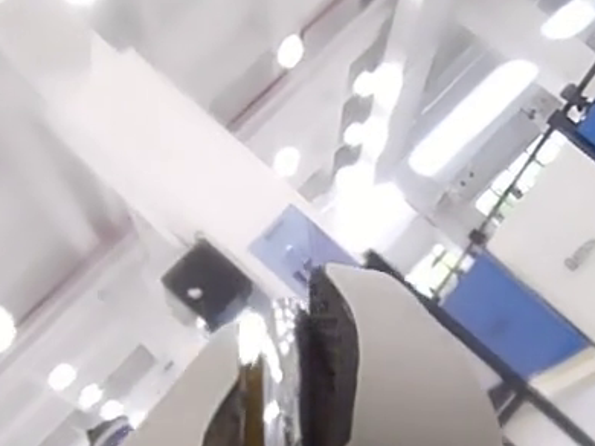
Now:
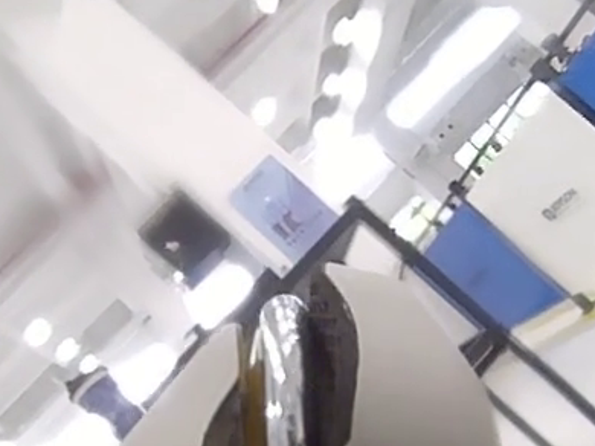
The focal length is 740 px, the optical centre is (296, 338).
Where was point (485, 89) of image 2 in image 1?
[505, 139]
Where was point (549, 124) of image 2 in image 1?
[569, 172]
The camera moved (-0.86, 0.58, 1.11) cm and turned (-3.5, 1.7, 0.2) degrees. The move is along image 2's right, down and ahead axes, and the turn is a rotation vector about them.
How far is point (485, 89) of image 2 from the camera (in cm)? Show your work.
Same point in image 1: (505, 139)
Lens distortion: small
Without the rotation = (505, 139) rotated by (3.5, -1.7, -0.2) degrees = (484, 91)
Shift in y = 91 - 89 = 2 px, too small to triangulate
Depth by eye ~ 529.0 cm
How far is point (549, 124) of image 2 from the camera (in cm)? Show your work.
Same point in image 1: (569, 172)
Lens distortion: small
Without the rotation = (569, 172) rotated by (3.5, -1.7, -0.2) degrees = (548, 125)
Shift in x = 548 - 549 = -1 px, too small to triangulate
Depth by eye ~ 341.9 cm
